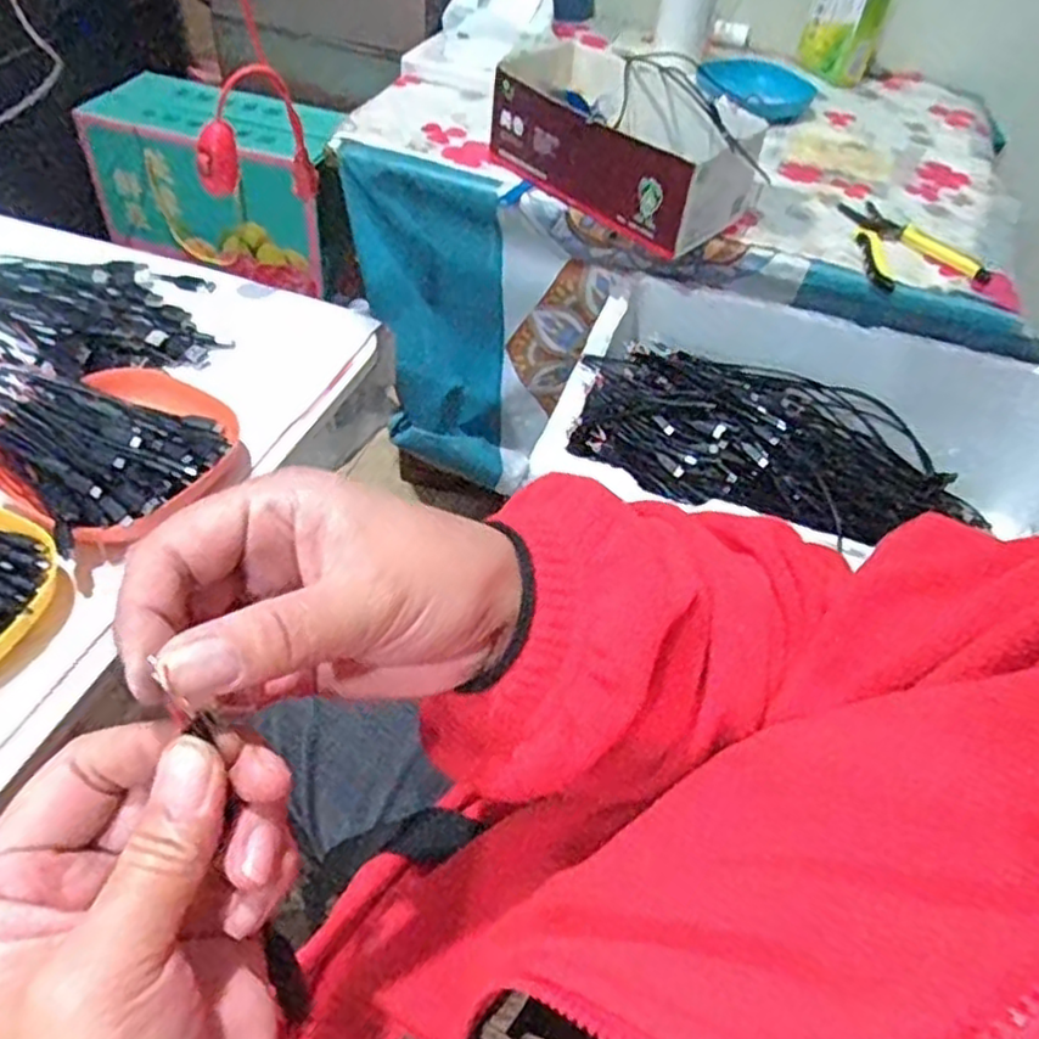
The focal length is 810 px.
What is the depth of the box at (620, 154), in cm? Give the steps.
Edges: (496, 67), (748, 207)
Actual size ≈ 29.0 cm
Size in the image = √((748 − 496)² + (207 − 67)²) = 288 px
Distance = focal length × actual size / size in the image = 810 × 29.0 / 288 = 81.6 cm
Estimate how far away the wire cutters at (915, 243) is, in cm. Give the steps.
Edges: (839, 202), (989, 282)
Actual size ≈ 17.1 cm
Size in the image = √((989 − 839)² + (282 − 202)²) = 170 px
Distance = focal length × actual size / size in the image = 810 × 17.1 / 170 = 81.5 cm
